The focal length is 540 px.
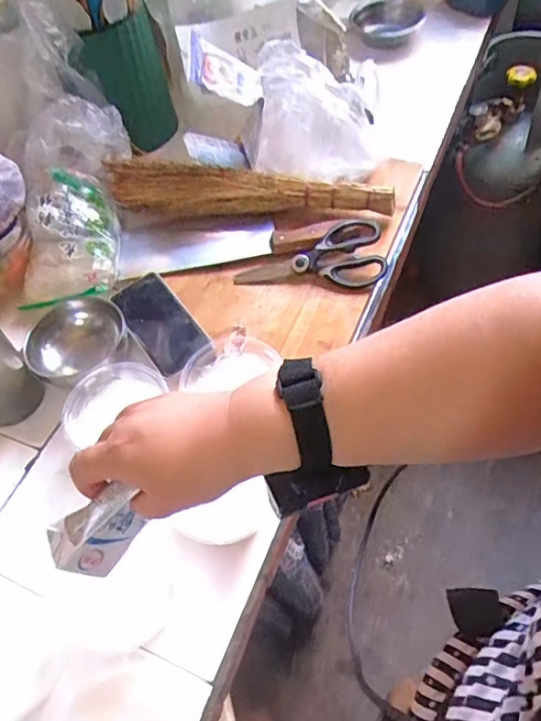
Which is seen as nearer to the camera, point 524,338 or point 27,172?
point 524,338

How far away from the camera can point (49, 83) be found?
758 mm

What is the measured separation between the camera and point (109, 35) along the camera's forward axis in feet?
2.559

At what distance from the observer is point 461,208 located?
3.839ft

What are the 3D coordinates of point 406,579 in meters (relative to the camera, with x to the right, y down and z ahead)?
(0.319, 0.513, 1.273)

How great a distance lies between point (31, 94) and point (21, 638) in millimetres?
686

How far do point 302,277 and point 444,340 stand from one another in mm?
429

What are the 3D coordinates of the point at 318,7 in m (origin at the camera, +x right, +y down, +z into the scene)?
(0.074, -0.539, 0.830)

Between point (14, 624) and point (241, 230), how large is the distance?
56.2cm

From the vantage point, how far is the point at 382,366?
310mm

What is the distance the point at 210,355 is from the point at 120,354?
0.110 m

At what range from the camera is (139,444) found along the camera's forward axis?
1.116 ft

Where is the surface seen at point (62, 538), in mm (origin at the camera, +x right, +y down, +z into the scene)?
(-144, 124, 378)

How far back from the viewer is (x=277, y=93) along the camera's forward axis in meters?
0.764

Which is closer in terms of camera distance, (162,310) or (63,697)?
(63,697)

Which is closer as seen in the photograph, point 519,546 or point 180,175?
point 180,175

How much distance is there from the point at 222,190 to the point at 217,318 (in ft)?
0.671

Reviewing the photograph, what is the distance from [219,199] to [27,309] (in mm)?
310

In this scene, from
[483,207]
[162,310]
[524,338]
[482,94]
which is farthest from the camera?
[482,94]

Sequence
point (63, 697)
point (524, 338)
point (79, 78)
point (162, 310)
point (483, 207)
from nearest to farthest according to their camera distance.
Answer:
point (524, 338) → point (63, 697) → point (162, 310) → point (79, 78) → point (483, 207)

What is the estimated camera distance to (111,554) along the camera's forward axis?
1.339ft

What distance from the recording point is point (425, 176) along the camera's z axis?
0.843 meters

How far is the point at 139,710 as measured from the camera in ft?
1.519
